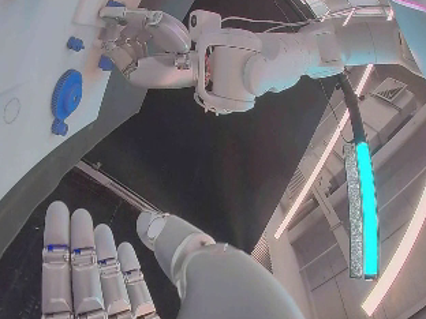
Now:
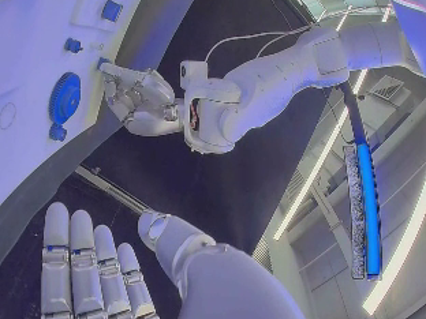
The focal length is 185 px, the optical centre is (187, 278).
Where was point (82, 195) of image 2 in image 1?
[83, 190]
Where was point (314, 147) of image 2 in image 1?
[316, 147]
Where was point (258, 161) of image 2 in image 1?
[259, 160]
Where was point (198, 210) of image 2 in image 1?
[198, 207]
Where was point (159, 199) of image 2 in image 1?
[159, 195]
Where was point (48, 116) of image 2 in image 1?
[50, 112]
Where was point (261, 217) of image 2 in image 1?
[261, 216]
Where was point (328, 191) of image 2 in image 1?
[329, 191]
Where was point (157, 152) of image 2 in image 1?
[158, 148]
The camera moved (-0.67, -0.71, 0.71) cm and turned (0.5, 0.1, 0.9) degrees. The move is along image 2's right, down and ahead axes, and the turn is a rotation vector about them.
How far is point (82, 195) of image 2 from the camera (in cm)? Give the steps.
In image 1: (83, 190)
Lens distortion: too large to triangulate
Estimated depth ~ 76.5 cm
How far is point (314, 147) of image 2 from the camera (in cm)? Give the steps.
In image 1: (316, 147)
Lens distortion: too large to triangulate
Estimated depth ~ 243.8 cm
